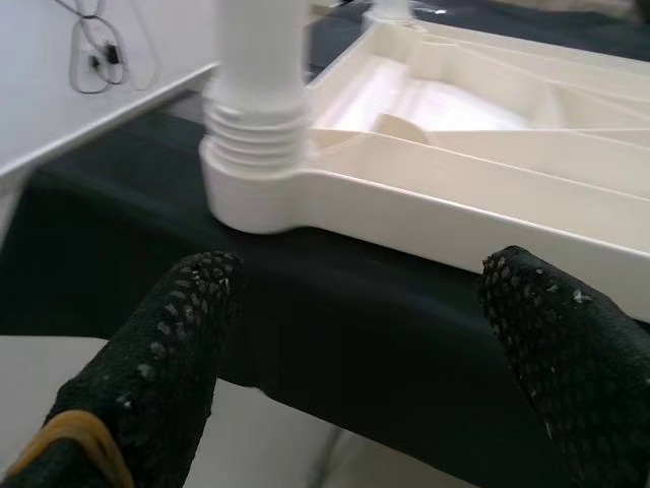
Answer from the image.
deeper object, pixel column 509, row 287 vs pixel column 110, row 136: pixel column 110, row 136
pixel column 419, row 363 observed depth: 7.6 inches
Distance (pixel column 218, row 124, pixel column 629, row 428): 6.8 inches
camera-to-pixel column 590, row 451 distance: 2.5 inches
